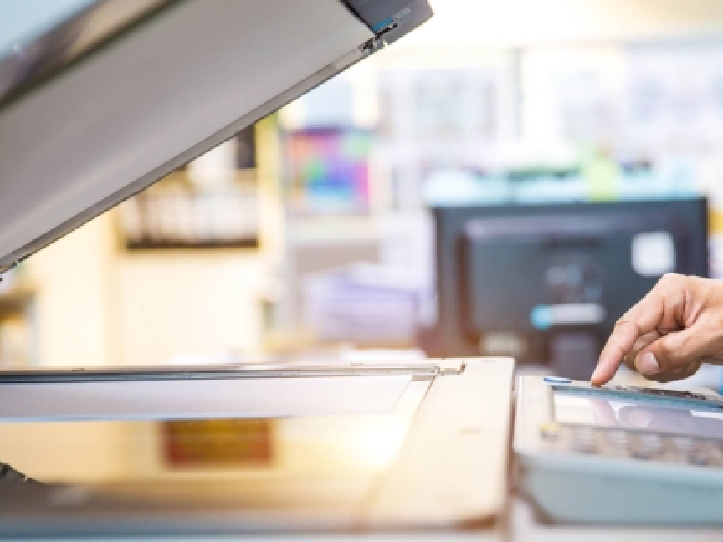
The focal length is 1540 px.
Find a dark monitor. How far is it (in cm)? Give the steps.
Location: (554, 275)
Endpoints: (437, 308), (705, 235)
Size in pixels = √((705 - 437)² + (308 - 235)²) = 278 px
Real size ≈ 46.0 cm
Distance = focal length × real size / size in pixels = 1540 × 46.0 / 278 = 254.8 cm
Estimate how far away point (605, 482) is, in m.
1.214
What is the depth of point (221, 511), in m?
1.143
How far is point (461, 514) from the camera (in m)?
1.116
